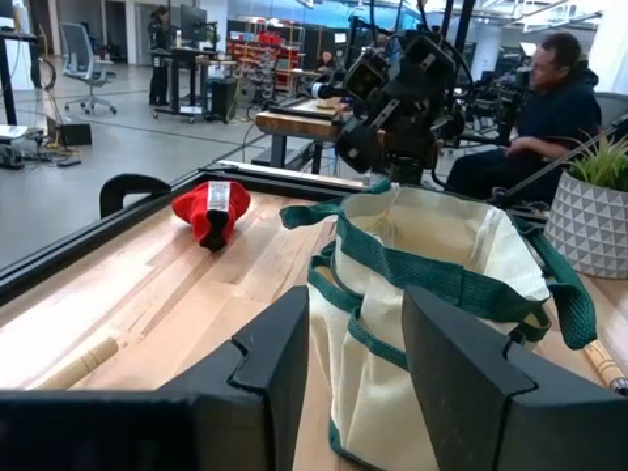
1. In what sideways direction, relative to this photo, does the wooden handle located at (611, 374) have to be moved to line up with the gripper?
left
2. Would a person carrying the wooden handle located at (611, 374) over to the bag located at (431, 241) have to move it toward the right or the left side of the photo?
left
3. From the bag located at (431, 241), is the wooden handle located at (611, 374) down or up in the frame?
down
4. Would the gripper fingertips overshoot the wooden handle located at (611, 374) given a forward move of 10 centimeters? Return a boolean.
false
